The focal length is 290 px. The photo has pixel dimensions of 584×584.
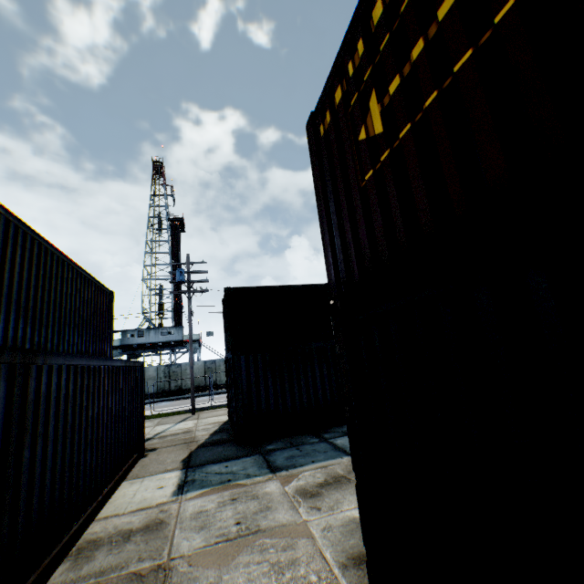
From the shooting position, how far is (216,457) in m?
8.39

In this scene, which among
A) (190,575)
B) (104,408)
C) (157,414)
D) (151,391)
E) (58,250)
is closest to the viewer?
(190,575)

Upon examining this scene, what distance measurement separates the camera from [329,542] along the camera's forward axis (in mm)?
4027

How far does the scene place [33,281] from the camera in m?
6.53

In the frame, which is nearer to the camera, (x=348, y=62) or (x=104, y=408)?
(x=348, y=62)

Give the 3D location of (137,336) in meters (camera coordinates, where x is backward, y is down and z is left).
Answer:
(-35.25, 5.34, 18.67)

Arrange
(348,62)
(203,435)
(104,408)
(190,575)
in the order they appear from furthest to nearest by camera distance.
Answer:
(203,435)
(104,408)
(190,575)
(348,62)

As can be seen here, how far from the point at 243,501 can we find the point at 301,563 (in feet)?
7.18

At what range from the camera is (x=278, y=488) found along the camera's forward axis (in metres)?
5.90

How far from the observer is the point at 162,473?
25.0 feet

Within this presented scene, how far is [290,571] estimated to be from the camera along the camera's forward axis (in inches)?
140

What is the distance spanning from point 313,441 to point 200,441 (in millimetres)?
4355

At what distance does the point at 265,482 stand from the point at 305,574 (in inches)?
117

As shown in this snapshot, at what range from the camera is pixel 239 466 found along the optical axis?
7430mm

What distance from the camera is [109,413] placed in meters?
6.68

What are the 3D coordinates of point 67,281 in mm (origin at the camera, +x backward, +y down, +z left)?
(-8180, -294, 6301)

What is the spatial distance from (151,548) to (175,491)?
6.93ft

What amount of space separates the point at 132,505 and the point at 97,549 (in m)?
1.44

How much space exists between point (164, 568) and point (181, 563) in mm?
204

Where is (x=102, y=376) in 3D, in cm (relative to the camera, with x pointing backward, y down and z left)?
(-637, 184, 413)

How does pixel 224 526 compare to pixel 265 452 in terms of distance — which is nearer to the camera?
pixel 224 526

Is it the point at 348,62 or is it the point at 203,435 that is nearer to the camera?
the point at 348,62

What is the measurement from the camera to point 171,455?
359 inches
